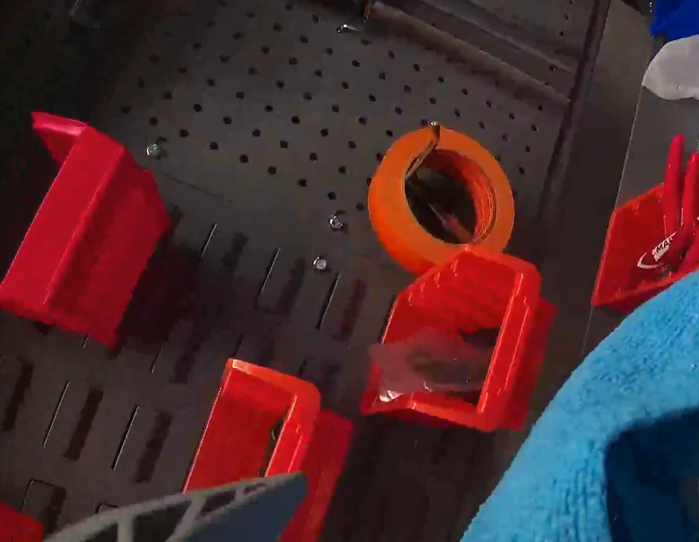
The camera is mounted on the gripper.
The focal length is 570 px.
distance camera the surface at (230, 145)
Use metres.
Answer:
0.488
Say the depth of the surface at (177, 431). Use metres.
Answer:
0.423
In three-dimensional space, how far apart are the surface at (559, 103) and the surface at (284, 500)? Use metres.
Answer:
0.546
Measure the surface at (230, 145) to the surface at (362, 18), straight line. Use metres.
Answer:
0.172
The surface at (362, 18) nearer to the lens than the surface at (284, 500)?
Answer:
No.
Estimate depth: the surface at (322, 111). Use metres.
Answer:
0.510
